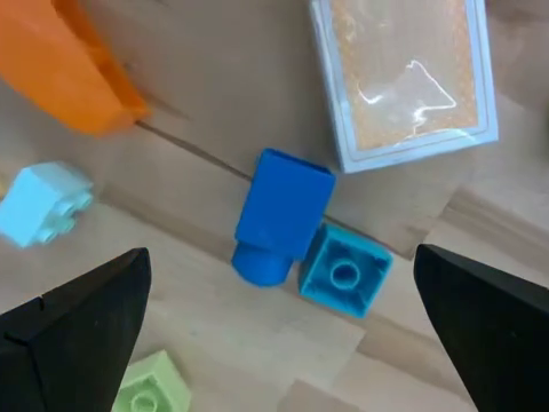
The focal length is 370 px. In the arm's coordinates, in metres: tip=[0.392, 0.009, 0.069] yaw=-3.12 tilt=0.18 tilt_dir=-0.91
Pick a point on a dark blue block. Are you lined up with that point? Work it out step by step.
Dark blue block: at (281, 212)
Going straight down, the gripper lands at: (294, 225)
Offset right in the image: about -0.005 m
Offset up in the image: about 0.005 m
Image right, in the arm's axes = (cos(yaw), sin(yaw)) = (cos(-3.12), sin(-3.12)) = (-1.000, -0.022)
Image up, in the arm's axes = (-sin(yaw), cos(yaw)) = (0.022, -1.000)
Move = offset right * image right + offset up * image up = -0.005 * (-1.000, -0.022) + 0.005 * (0.022, -1.000) = (0.005, -0.005) m
Target = tip + move = (0.392, 0.009) + (0.005, -0.005) = (0.397, 0.004) m
Length of the move = sqrt(0.005^2 + (-0.005)^2) = 0.007 m
Lined up (within 0.02 m)? 0.007 < 0.02, so yes
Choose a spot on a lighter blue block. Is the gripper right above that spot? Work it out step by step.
Lighter blue block: at (344, 271)
Going straight down, the gripper lands at: (294, 225)
Offset right in the image: about 0.023 m
Offset up in the image: about -0.026 m
Image right, in the arm's axes = (cos(yaw), sin(yaw)) = (cos(-3.12), sin(-3.12)) = (-1.000, -0.022)
Image up, in the arm's axes = (-sin(yaw), cos(yaw)) = (0.022, -1.000)
Move = offset right * image right + offset up * image up = 0.023 * (-1.000, -0.022) + (-0.026) * (0.022, -1.000) = (-0.024, 0.025) m
Target = tip + move = (0.392, 0.009) + (-0.024, 0.025) = (0.368, 0.034) m
Length of the move = sqrt((-0.024)^2 + 0.025^2) = 0.035 m
Lined up (within 0.02 m)? 0.035 >= 0.02, so no
